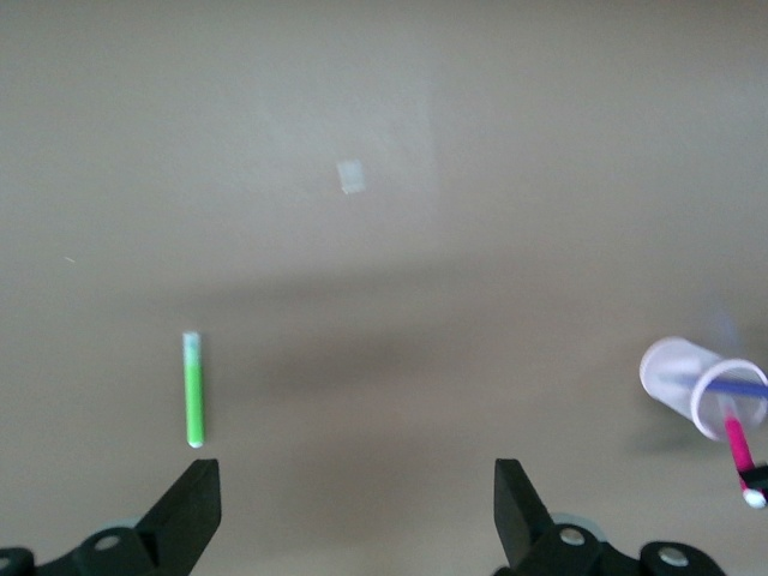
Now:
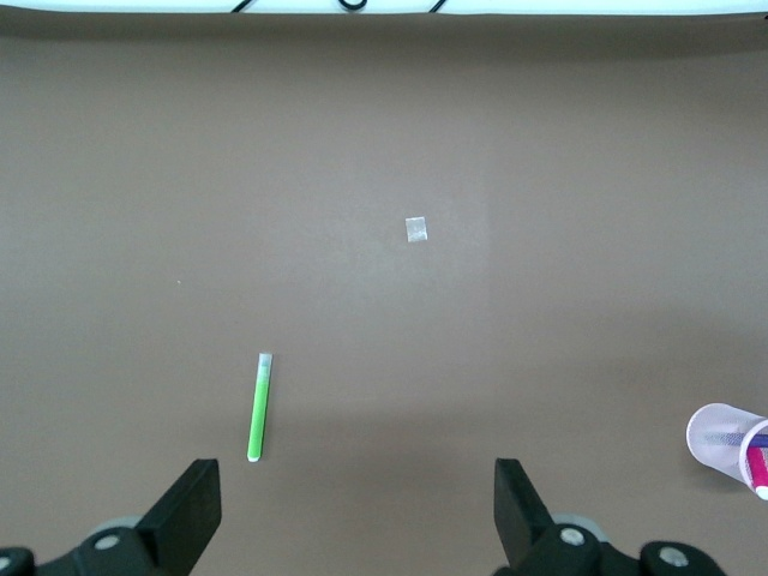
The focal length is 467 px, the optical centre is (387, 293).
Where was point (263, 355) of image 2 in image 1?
[188, 335]
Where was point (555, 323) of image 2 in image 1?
[512, 271]
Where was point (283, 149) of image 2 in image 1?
[173, 82]
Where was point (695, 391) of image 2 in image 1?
[653, 329]
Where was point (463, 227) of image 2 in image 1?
[406, 169]
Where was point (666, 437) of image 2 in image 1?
[623, 376]
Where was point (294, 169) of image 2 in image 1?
[191, 109]
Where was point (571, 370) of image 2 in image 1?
[529, 319]
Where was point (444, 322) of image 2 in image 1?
[391, 280]
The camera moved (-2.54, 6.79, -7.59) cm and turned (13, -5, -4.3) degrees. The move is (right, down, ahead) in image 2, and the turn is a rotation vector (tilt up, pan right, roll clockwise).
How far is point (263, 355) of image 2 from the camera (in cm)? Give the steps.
Match in image 1: (188, 335)
Lens distortion: small
Corrected for the turn = (188, 335) rotated by (-13, 5, 4.3) degrees = (221, 429)
Disparity in y = 429 - 355 = 74 px
Pixels from centre = 429 - 293 = 136 px
Depth = (focal length * move down - pixels from centre * move ahead) / disparity = (467 * 6.79 - 136 * (-7.59)) / 74 = (3170.93 - (-1032.24)) / 74 = 4203.17 / 74 = 56.8 cm
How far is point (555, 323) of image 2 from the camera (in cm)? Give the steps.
Match in image 1: (512, 271)
Lens distortion: small
Corrected for the turn = (512, 271) rotated by (-13, 5, 4.3) degrees = (557, 390)
Disparity in y = 390 - 323 = 67 px
Pixels from centre = 390 - 293 = 97 px
Depth = (focal length * move down - pixels from centre * move ahead) / disparity = (467 * 6.79 - 97 * (-7.59)) / 67 = (3170.93 - (-736.23)) / 67 = 3907.16 / 67 = 58.3 cm
